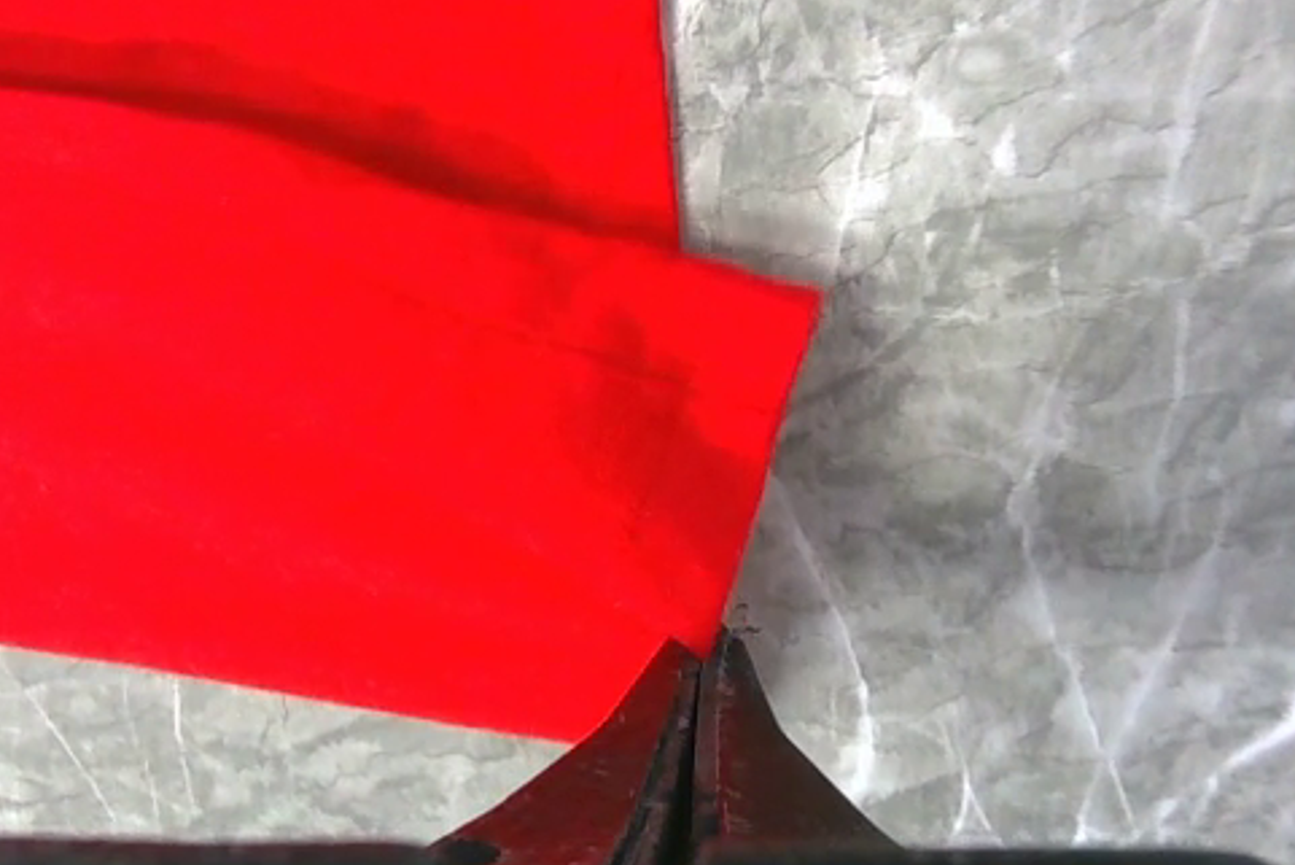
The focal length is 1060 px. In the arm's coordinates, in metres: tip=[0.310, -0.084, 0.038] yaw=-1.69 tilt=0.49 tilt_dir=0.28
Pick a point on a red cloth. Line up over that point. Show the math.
Red cloth: pixel (300, 359)
Where the gripper would land: (747, 572)
Error right in the image ≈ -0.068 m
Error up in the image ≈ 0.036 m
Image right, in the arm's axes = (cos(yaw), sin(yaw)) = (cos(-1.69), sin(-1.69)) = (-0.119, -0.993)
Image up, in the arm's axes = (-sin(yaw), cos(yaw)) = (0.993, -0.119)
Move = error right · image right + error up · image up = -0.068 · (-0.119, -0.993) + 0.036 · (0.993, -0.119) = (0.044, 0.063) m
Goal = tip + move = (0.310, -0.084) + (0.044, 0.063) = (0.354, -0.021) m
Length of the move = √(0.044² + 0.063²) = 0.077 m
Lined up before moving (within 0.02 m)? 0.077 ≥ 0.02, so no
